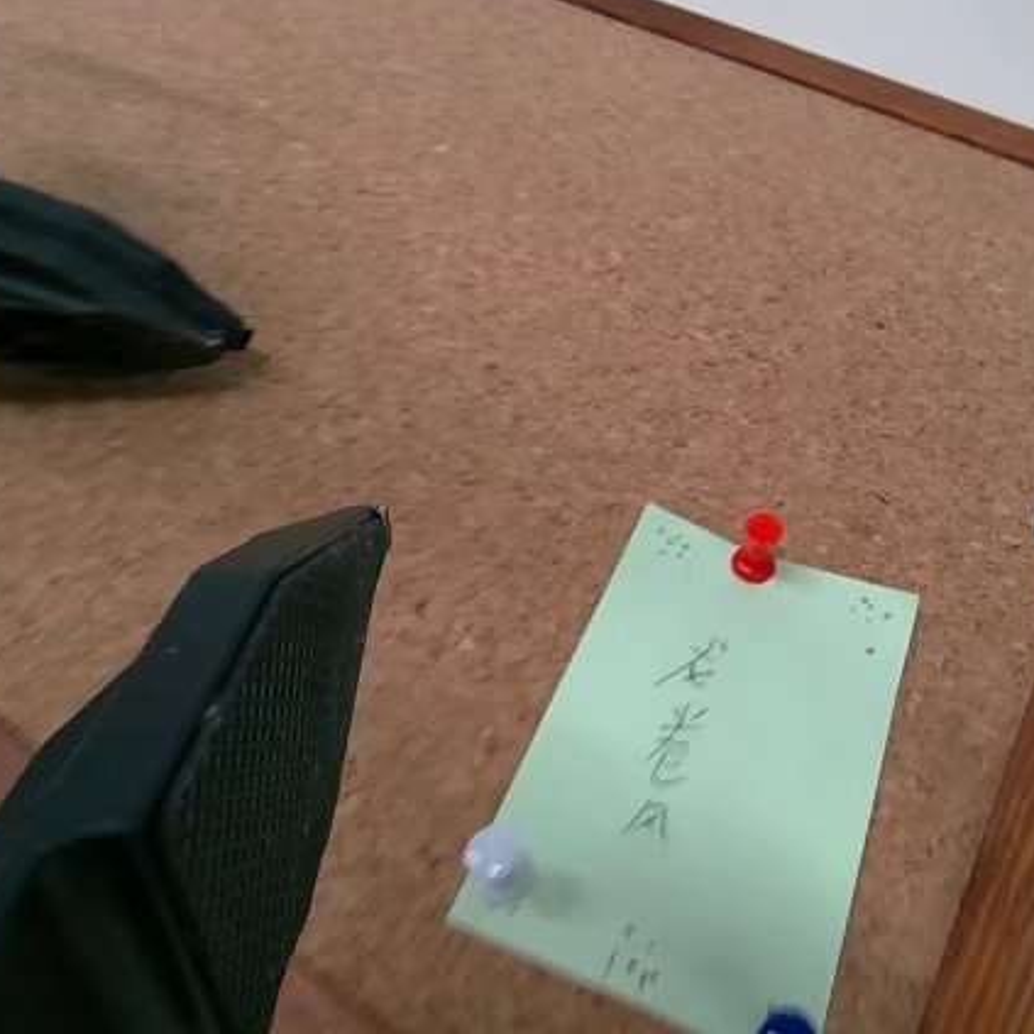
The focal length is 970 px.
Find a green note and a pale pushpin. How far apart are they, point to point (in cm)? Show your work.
Green note: at (693, 790), depth ≈ 14.1 cm
Pale pushpin: at (497, 861), depth ≈ 12.9 cm
Offset across the image ≈ 2.8 cm
Depth offset = 14.1 - 12.9 = 1.2 cm
Distance = √(offset across the image² + depth offset²) = √(2.8² + 1.2²) = 3.0 cm
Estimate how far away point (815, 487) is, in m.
0.183
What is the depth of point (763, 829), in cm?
13.8
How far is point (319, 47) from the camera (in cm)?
28.1
